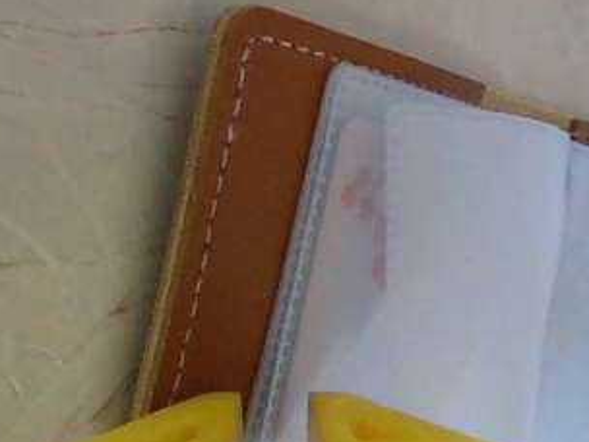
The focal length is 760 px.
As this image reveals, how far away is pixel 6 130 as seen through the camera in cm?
7.4

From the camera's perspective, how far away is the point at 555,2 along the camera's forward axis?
0.499 ft

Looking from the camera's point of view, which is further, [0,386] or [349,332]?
[349,332]

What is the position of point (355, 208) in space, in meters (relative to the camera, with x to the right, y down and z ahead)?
(0.008, -0.002, 0.100)

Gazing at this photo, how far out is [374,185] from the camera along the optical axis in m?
0.102

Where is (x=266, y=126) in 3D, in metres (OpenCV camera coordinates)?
(-0.003, -0.011, 0.088)

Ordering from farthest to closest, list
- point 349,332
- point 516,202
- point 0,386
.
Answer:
point 516,202
point 349,332
point 0,386

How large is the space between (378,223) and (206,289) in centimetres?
2.8

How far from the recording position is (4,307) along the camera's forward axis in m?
0.078

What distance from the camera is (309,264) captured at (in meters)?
0.096

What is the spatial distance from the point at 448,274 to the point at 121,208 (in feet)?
0.180

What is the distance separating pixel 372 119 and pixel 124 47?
3.4cm

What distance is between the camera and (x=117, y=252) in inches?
3.40

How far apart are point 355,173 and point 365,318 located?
0.81 inches

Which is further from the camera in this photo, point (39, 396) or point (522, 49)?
point (522, 49)

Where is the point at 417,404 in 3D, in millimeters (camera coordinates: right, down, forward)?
(19, 27, 119)

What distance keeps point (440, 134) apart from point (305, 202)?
28 millimetres

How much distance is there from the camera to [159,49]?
0.279 ft

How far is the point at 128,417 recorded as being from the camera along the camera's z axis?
9.3 cm

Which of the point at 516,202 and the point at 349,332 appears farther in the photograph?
the point at 516,202

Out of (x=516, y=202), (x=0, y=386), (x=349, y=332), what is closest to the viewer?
(x=0, y=386)

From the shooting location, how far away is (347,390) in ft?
0.348
